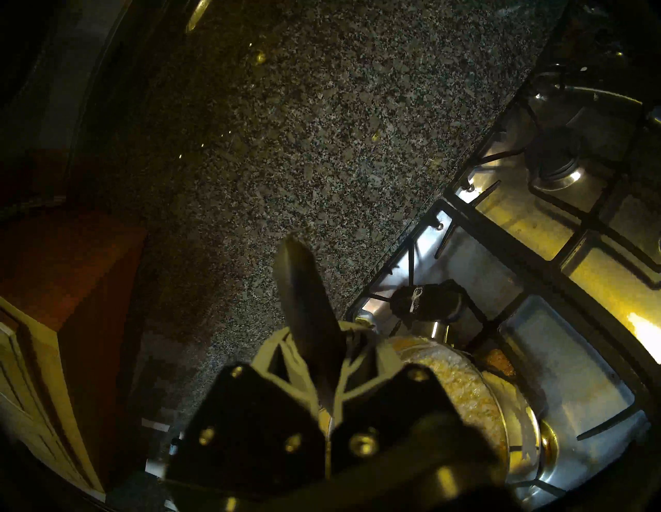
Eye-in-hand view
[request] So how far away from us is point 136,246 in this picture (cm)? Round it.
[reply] That's 43 cm.
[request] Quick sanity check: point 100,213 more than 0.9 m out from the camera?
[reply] no
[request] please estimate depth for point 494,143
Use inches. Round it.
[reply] It's roughly 15 in from the lens.
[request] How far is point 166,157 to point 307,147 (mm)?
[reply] Somewhere around 242 mm.
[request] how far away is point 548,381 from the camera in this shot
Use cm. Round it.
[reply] 22 cm or so.
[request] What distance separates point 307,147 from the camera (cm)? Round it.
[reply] Looks like 42 cm.
